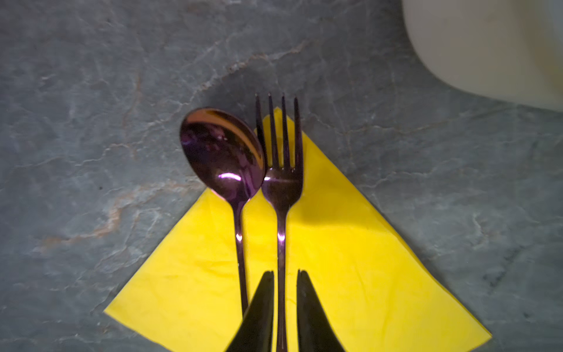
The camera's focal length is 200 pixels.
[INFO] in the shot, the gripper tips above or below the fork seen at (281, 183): below
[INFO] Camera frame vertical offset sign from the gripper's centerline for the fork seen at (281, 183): up
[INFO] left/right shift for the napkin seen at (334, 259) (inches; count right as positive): 1.3
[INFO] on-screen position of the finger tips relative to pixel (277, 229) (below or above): below
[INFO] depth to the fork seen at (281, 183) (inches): 4.2
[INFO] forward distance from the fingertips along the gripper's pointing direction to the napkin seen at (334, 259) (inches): 1.0
